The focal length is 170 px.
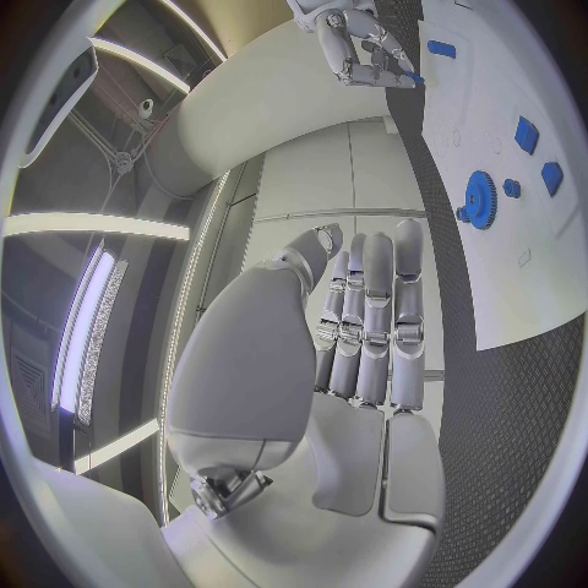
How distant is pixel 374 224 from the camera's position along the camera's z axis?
1007 mm

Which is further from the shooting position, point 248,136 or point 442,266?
point 248,136

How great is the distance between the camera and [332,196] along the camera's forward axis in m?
1.150

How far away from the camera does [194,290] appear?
4.925 ft

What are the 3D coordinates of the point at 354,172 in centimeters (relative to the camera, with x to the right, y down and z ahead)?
(45.1, -77.7, 113.3)

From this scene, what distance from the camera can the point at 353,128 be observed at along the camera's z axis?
4.103ft

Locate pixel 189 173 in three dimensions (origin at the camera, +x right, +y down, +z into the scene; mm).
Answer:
(-1161, -1050, 1388)

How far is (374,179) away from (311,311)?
0.928m

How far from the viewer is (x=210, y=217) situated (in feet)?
5.541

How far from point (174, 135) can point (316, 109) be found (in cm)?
128.4

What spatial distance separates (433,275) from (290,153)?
1.488 metres

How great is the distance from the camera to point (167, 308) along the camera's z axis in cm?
113.4

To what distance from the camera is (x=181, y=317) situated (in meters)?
1.345

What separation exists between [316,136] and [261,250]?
110.7cm

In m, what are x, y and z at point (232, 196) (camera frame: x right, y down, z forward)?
(-0.881, -1.069, 2.005)

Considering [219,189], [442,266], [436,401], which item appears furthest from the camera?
[219,189]

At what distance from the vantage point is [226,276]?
5.150ft

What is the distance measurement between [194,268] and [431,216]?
183.2cm

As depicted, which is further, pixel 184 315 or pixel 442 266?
pixel 184 315

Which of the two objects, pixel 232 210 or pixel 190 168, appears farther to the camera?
pixel 232 210

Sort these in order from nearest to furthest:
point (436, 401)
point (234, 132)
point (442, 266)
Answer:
point (442, 266) → point (436, 401) → point (234, 132)

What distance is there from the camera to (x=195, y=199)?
1.636 meters

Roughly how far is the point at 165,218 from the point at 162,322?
0.987 meters
